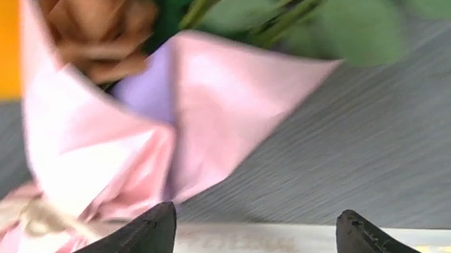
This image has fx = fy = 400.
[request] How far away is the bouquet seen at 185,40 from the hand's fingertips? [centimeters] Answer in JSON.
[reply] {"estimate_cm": 8.5}
